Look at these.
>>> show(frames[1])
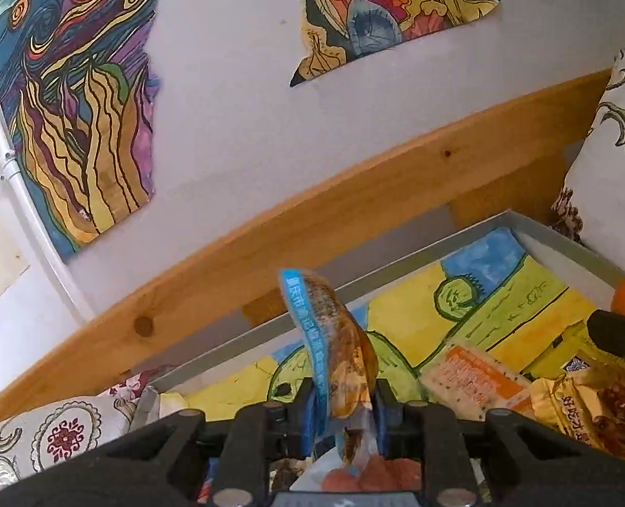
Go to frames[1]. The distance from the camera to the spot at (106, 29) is 11.5 inches.
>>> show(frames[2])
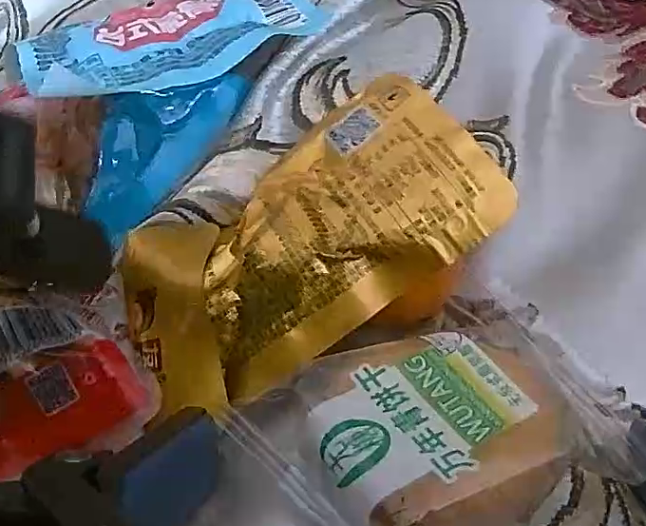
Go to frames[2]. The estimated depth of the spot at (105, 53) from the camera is 7.4 inches.
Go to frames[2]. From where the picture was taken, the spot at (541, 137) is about 7.4 inches away.
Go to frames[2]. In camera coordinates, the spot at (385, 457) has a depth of 4.4 inches.
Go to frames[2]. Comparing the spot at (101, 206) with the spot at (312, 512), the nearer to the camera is the spot at (312, 512).
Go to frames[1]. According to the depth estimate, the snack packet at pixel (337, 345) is 5.4 inches from the camera.
